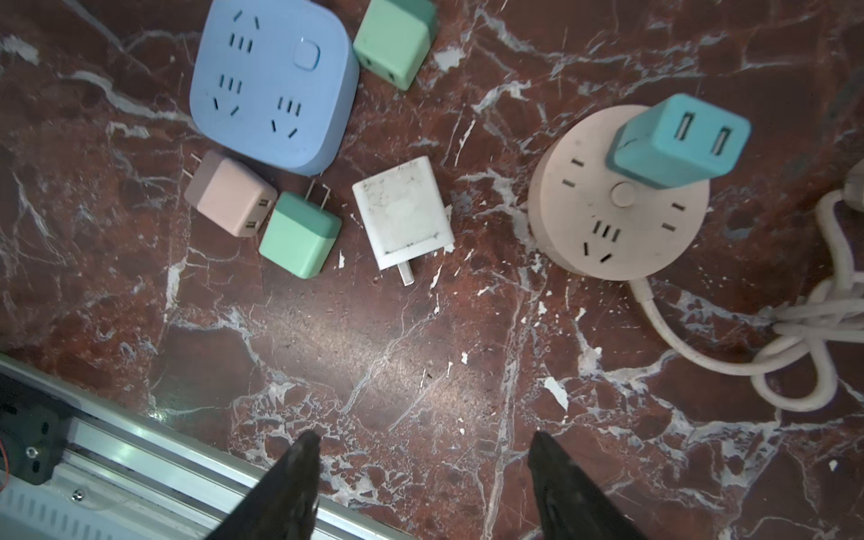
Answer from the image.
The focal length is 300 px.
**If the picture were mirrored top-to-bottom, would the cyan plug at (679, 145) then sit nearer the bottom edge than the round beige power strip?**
yes

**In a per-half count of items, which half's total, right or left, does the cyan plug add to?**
right

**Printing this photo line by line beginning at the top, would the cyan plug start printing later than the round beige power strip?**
no

